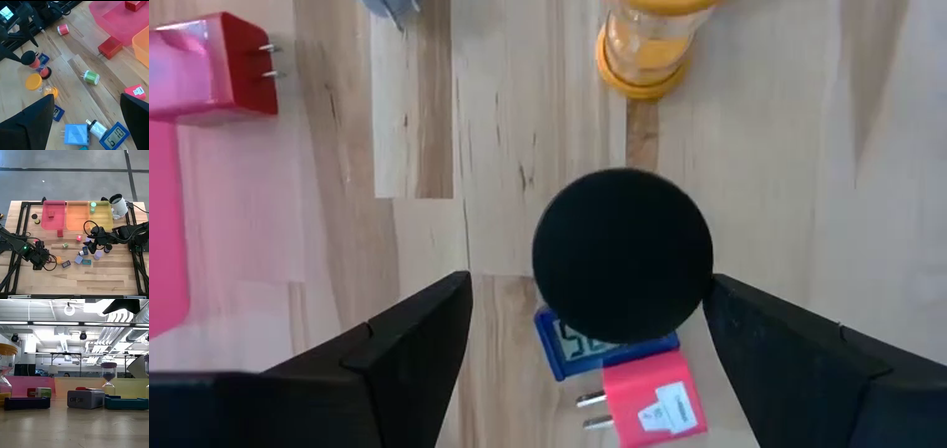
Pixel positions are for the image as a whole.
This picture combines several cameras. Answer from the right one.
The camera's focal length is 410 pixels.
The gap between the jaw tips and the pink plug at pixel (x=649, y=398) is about 9.0 centimetres.
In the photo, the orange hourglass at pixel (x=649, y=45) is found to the right of the gripper.
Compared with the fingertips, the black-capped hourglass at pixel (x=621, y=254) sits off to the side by 0.8 centimetres right.
